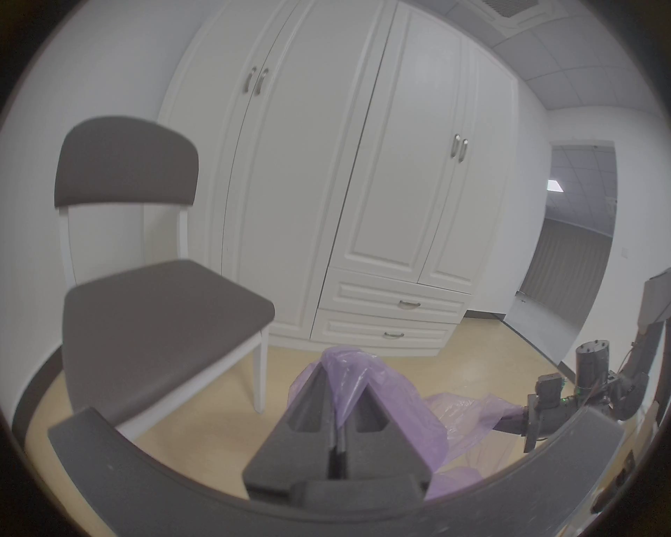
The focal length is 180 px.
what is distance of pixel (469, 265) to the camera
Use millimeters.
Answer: 759 millimeters from the camera.
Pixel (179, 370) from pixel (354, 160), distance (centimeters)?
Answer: Around 67.7 centimeters.
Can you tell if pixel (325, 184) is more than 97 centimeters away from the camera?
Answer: No
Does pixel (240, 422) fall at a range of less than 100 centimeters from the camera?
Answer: Yes
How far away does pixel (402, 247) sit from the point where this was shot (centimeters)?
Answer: It's about 68.4 centimeters away.
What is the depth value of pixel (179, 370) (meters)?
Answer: The camera is 0.163 meters from pixel (179, 370).
